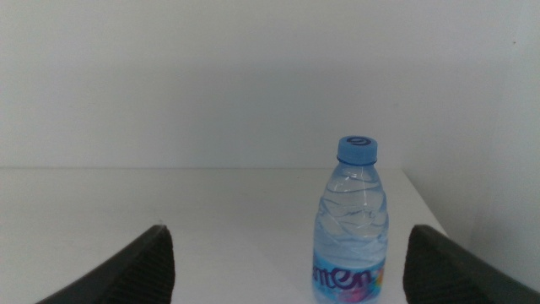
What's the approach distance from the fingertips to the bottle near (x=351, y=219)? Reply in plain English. Looking down the gripper's axis, the fingertips are behind the bottle near (x=351, y=219) by 17.0 centimeters.
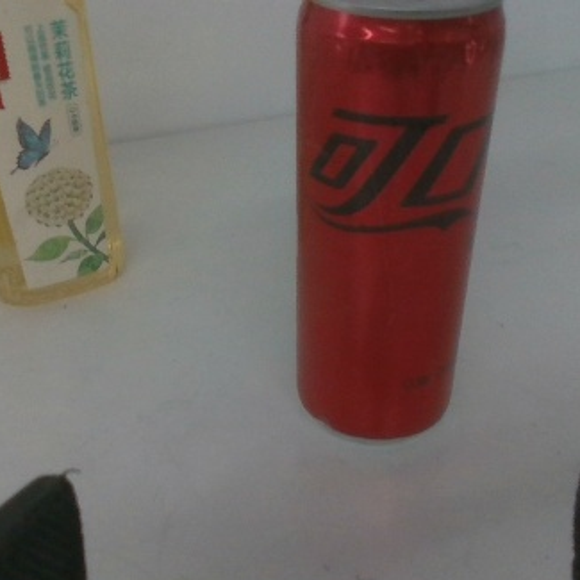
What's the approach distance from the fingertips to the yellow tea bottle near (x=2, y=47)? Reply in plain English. Looking down the gripper's axis, the fingertips are behind the yellow tea bottle near (x=2, y=47) by 21.0 centimeters.
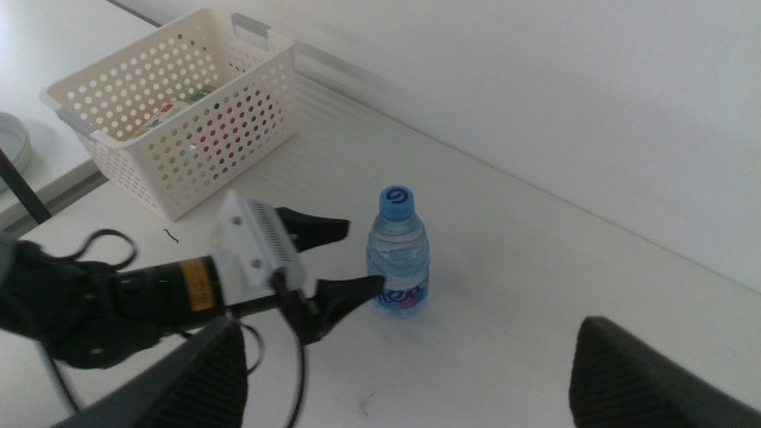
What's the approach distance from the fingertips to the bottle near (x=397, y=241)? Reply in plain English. Looking down the gripper's axis, the fingertips are behind the bottle near (x=397, y=241) by 36.2 centimeters.
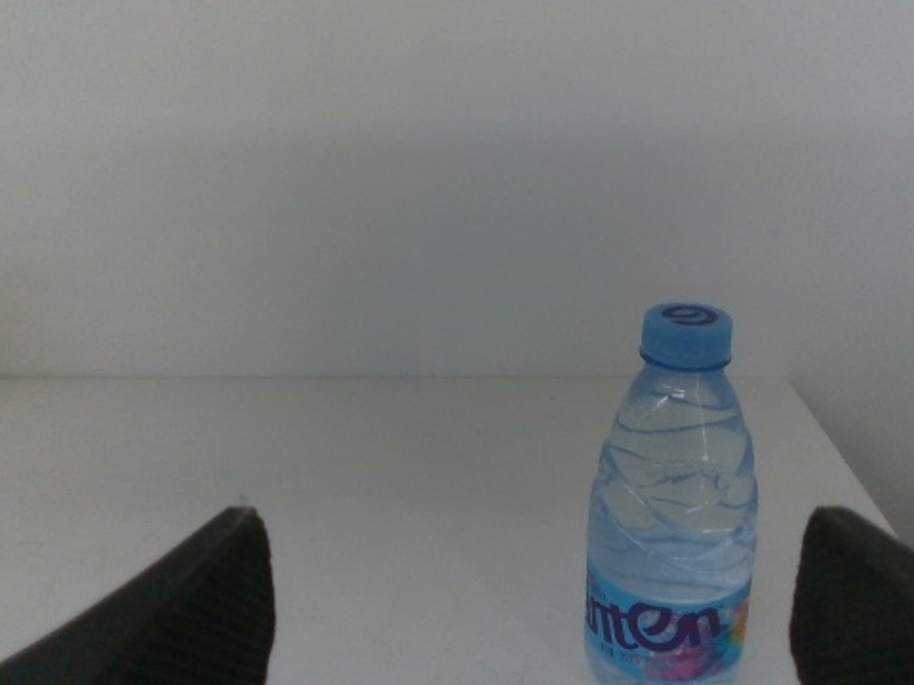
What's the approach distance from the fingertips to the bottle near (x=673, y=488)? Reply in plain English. Looking down the gripper's axis, the fingertips are behind the bottle near (x=673, y=488) by 16.9 centimeters.
